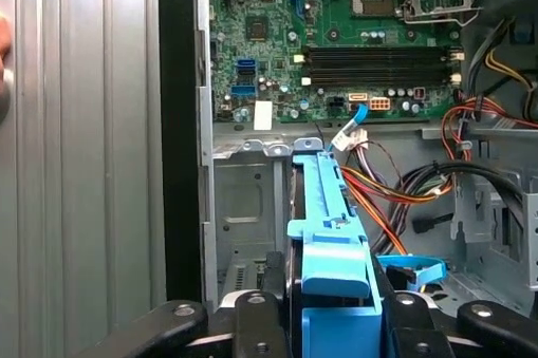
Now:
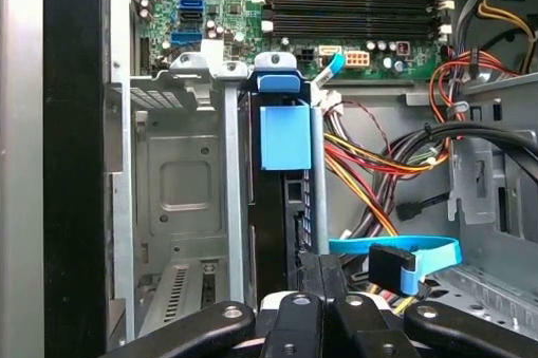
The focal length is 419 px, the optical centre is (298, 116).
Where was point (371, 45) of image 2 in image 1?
[392, 92]
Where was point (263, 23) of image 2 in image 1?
[303, 79]
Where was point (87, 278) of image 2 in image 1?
[191, 288]
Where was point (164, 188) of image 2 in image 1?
[226, 205]
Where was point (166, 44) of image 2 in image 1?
[227, 96]
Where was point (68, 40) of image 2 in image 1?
[176, 141]
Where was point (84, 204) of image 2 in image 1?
[188, 243]
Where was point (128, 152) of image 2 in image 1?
[213, 209]
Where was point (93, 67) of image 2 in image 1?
[192, 158]
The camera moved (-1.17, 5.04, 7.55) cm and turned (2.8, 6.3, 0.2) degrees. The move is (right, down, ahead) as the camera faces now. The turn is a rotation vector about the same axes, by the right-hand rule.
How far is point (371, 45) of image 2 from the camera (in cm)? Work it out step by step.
Match in image 1: (392, 92)
Lens distortion: small
Without the rotation = (392, 92) rotated by (-2.8, -6.3, -0.2) degrees = (344, 113)
Disparity in y = 113 - 45 = 68 px
Pixels from centre = 113 - 116 = -3 px
Depth = (focal length * move down - pixels from centre * move ahead) / disparity = (419 * 5.04 - (-3) * 7.55) / 68 = (2111.76 - (-22.65)) / 68 = 2134.41 / 68 = 31.4 cm
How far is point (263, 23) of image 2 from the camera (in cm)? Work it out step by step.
Match in image 1: (303, 79)
Lens distortion: small
Without the rotation = (303, 79) rotated by (-2.8, -6.3, -0.2) degrees = (257, 100)
Disparity in y = 100 - 23 = 77 px
Pixels from centre = 100 - 116 = -16 px
Depth = (focal length * move down - pixels from centre * move ahead) / disparity = (419 * 5.04 - (-16) * 7.55) / 77 = (2111.76 - (-120.8)) / 77 = 2232.56 / 77 = 29.0 cm
